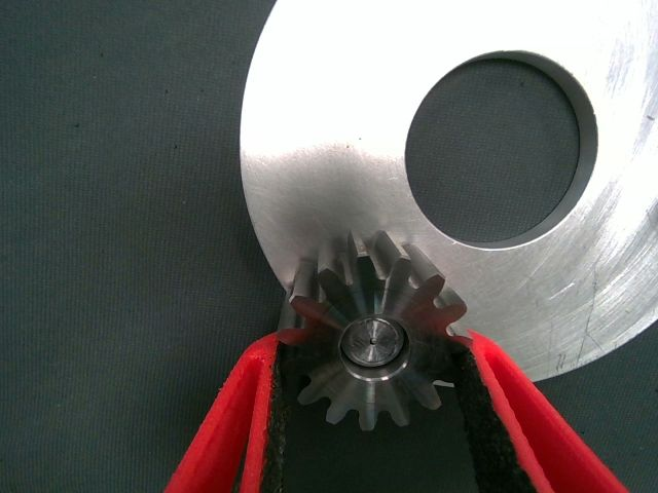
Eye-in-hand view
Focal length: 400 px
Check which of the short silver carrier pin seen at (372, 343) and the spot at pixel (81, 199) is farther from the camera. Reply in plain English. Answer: It would be the spot at pixel (81, 199).
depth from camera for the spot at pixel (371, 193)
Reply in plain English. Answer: 102 mm from the camera.
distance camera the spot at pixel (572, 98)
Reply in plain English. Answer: Roughly 100 mm.
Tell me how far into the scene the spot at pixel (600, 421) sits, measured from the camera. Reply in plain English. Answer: Looks like 129 mm.
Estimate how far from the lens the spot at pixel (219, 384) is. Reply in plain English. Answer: That's 122 mm.
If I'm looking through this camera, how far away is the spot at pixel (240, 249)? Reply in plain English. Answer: It's roughly 111 mm from the lens.
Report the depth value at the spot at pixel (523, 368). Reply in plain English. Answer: About 115 mm.
